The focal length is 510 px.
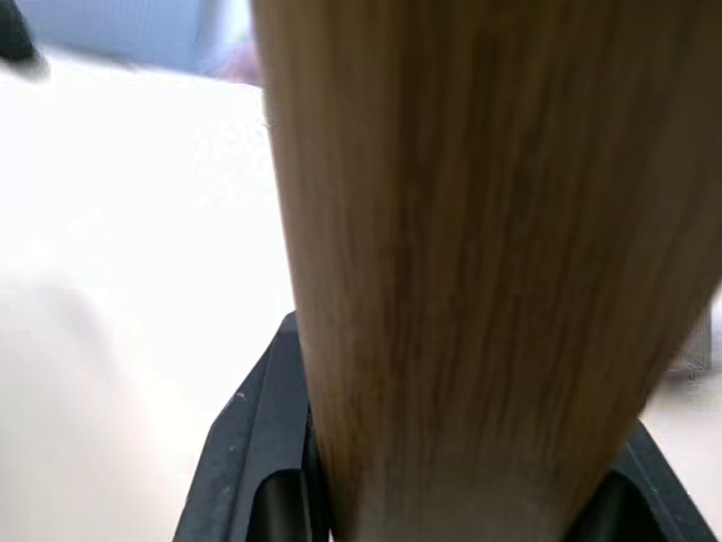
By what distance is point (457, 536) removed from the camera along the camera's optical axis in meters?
0.062

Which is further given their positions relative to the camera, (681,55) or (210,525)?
(210,525)

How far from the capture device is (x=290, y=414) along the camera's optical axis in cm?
6.4

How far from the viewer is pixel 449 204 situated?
0.129 ft

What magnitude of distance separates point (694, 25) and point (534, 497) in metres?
0.050

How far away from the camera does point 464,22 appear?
0.033 meters

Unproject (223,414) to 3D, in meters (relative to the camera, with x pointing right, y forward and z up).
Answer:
(-0.018, 0.064, -0.018)

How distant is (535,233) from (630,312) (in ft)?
0.044

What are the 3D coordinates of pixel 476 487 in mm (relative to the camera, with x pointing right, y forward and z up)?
(13, 57, -24)

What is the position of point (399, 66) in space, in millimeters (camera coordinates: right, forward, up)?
(3, 34, 14)

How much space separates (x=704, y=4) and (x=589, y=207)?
0.048 ft

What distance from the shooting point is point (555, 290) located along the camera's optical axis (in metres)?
0.044

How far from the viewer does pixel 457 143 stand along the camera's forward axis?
0.122 ft

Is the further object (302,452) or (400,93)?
(302,452)

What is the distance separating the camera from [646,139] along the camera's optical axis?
36 mm

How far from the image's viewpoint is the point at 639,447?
0.064 meters

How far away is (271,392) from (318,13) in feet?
0.156

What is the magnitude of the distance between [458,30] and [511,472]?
0.149 ft

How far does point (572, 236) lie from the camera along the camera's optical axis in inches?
1.61
